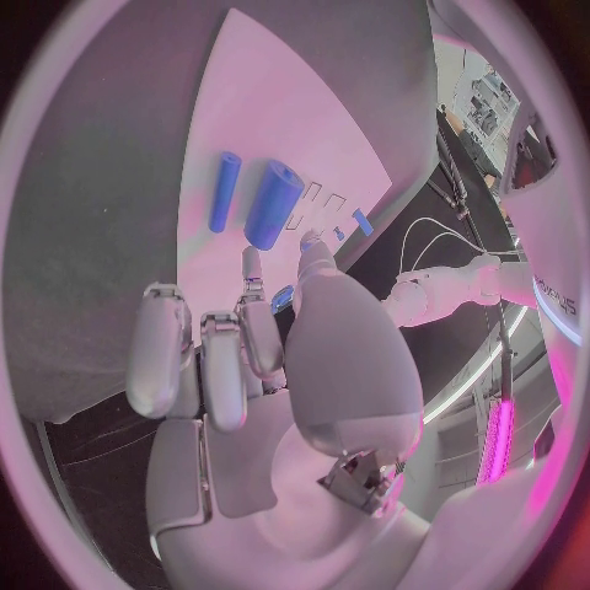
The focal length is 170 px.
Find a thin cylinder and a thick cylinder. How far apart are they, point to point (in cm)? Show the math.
Thin cylinder: pixel (225, 189), depth ≈ 9.8 cm
Thick cylinder: pixel (274, 204), depth ≈ 12.0 cm
Gap in the image plane ≈ 3.1 cm
Depth gap = 12.0 - 9.8 = 2.2 cm
Total distance = √(gap in the image plane² + depth gap²) = √(3.1² + 2.2²) = 3.8 cm
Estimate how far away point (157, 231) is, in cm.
10.2
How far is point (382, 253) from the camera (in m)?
0.706
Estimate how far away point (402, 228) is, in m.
0.613
